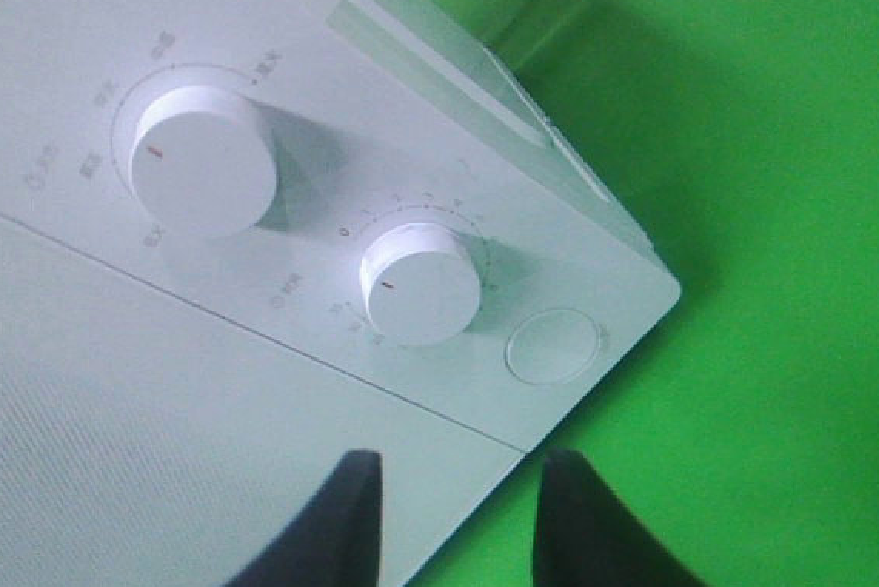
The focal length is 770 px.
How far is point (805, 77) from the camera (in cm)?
31.1
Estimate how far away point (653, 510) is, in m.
0.27
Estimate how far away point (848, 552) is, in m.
0.21
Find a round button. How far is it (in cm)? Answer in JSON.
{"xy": [203, 171], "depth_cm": 20.1}
